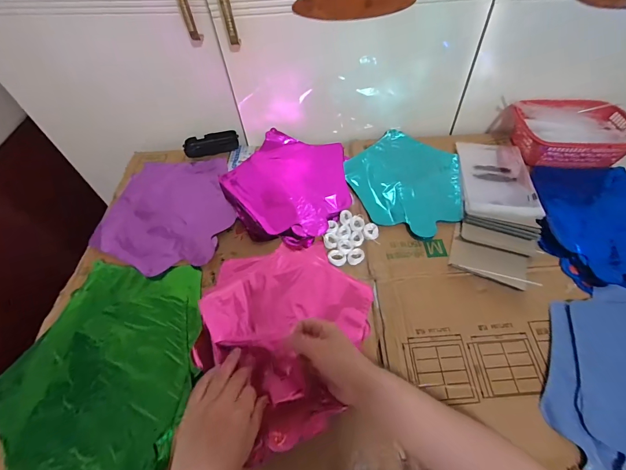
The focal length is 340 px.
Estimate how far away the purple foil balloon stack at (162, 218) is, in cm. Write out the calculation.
Endpoints: (102, 218), (237, 217)
Real size ≈ 24.1 cm
Size in the image = √((237 - 102)² + (218 - 217)²) = 135 px
Depth = focal length × real size / size in the image = 340 × 24.1 / 135 = 60.7 cm
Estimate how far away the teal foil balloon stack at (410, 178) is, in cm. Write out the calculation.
Endpoints: (345, 178), (460, 179)
Real size ≈ 22.1 cm
Size in the image = √((460 - 345)² + (179 - 178)²) = 115 px
Depth = focal length × real size / size in the image = 340 × 22.1 / 115 = 65.3 cm
